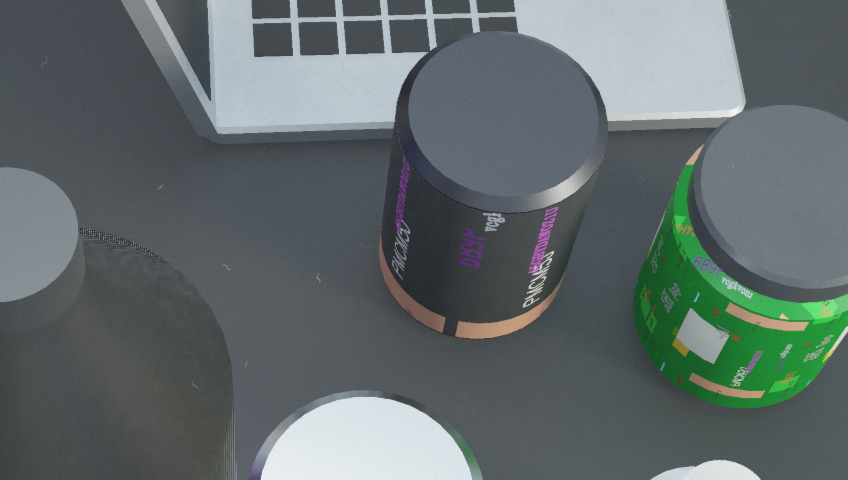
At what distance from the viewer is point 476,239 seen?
609mm

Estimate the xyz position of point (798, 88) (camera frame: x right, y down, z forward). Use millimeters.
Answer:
(161, -65, 753)

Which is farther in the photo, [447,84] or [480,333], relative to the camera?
[480,333]

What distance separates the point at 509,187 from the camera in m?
0.59

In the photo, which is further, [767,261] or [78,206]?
[78,206]

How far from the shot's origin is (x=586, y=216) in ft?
2.35

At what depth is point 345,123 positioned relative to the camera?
2.337 ft

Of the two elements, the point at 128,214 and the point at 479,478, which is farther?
the point at 128,214

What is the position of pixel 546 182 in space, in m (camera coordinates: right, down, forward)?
(0.041, -0.019, 0.593)

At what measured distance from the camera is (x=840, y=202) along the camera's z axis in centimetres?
60.4

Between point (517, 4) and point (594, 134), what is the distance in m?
0.16

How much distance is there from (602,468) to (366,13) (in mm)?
216

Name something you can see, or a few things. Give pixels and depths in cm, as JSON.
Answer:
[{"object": "can", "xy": [488, 181], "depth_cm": 59.1}]

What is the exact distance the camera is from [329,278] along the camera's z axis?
69.2 cm

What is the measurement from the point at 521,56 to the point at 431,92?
0.04 m

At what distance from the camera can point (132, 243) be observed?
1.405 feet

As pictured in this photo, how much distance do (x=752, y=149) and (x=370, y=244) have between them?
0.17 metres

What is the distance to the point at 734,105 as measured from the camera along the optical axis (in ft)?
2.40
